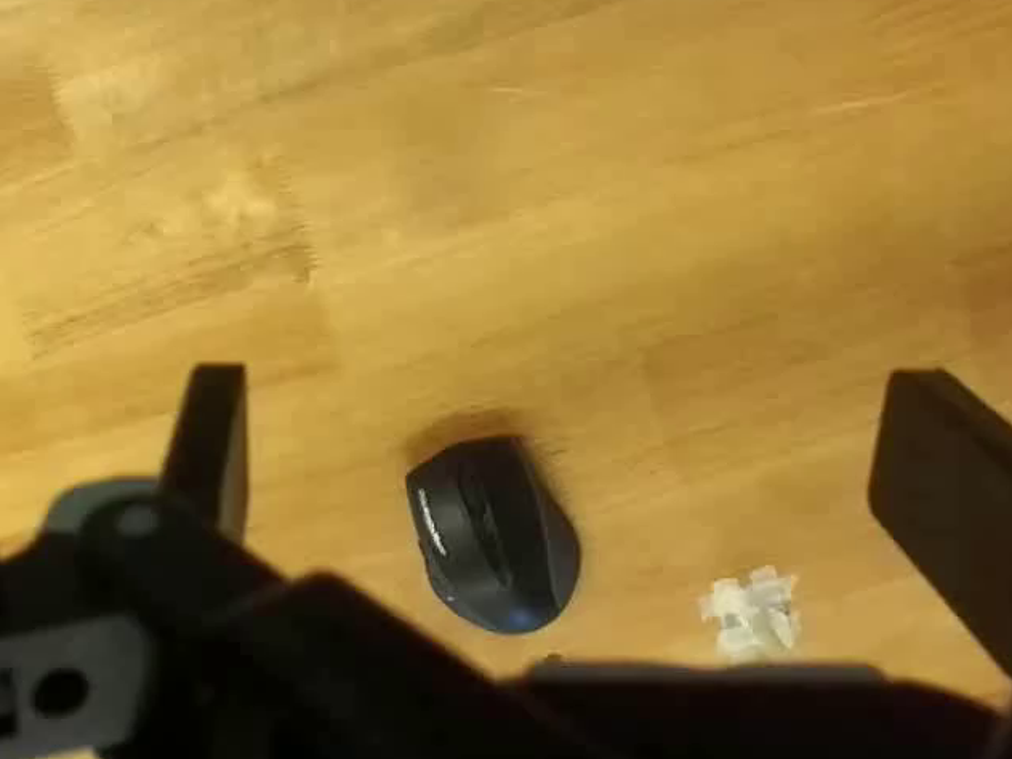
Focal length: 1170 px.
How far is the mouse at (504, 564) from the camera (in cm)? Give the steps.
Physical span ≈ 9.2 cm
Opposite edges: (466, 441), (526, 632)
Apparent span = sqrt((526 - 466)^2 + (632 - 441)^2) = 200 px
Distance = focal length * physical span / apparent span = 1170 * 9.2 / 200 = 53.8 cm
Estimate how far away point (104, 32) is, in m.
0.497
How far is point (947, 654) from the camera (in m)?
0.580
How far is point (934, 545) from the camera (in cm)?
14.5
